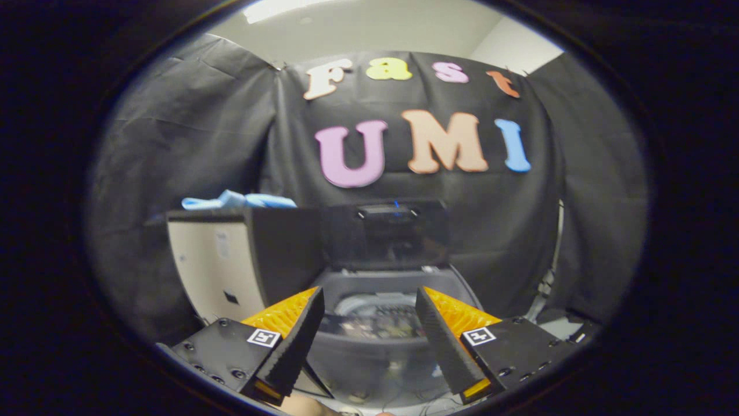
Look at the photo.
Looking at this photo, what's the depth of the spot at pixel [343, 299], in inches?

It's 18.6 in away.

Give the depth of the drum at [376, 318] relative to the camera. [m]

Depth: 0.302 m.

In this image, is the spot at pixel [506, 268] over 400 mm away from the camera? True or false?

true

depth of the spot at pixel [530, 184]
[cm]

That's 64.6 cm.

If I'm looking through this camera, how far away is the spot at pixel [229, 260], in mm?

That's 270 mm.

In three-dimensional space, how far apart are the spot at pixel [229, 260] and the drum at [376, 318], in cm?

roughly 30.3 cm

